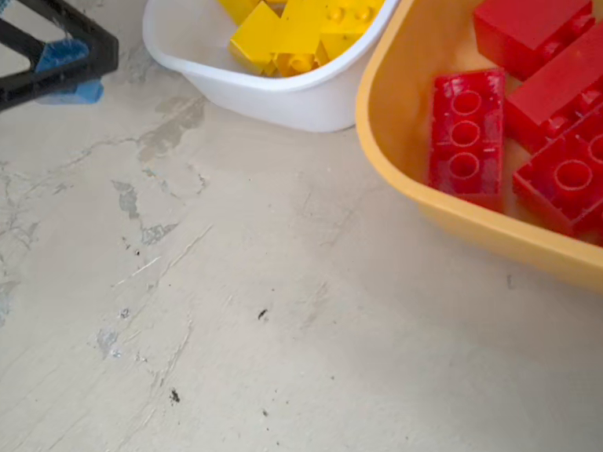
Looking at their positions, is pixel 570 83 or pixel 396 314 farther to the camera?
pixel 396 314

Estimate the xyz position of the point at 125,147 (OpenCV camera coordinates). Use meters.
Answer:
(-0.134, -0.055, 0.379)

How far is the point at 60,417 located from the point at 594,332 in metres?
0.284

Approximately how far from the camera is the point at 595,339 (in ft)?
0.790

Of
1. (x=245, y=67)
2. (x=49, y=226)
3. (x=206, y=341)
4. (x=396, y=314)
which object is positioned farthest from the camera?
(x=49, y=226)

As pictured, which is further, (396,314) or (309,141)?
(309,141)

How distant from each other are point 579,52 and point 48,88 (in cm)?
23.5

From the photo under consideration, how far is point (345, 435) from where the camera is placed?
0.839 feet

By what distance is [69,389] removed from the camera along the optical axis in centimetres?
31.5

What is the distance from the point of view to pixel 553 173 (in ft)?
0.802

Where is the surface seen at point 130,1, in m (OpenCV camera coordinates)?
(-0.153, -0.187, 0.448)

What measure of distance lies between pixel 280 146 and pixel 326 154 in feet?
0.101

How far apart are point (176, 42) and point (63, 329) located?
19.5cm

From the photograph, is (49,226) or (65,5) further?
(49,226)

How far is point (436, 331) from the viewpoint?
261 mm

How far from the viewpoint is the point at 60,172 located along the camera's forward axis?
15.56 inches

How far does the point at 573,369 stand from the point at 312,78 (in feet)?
0.524

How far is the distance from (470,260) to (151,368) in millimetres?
180

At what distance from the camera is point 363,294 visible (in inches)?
10.97

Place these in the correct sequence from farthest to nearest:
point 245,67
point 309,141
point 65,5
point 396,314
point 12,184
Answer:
point 12,184
point 245,67
point 309,141
point 396,314
point 65,5

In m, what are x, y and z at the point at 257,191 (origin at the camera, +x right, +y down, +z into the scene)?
(-0.030, -0.020, 0.325)

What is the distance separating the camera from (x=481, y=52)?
11.78 inches

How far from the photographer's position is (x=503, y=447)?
0.236 m
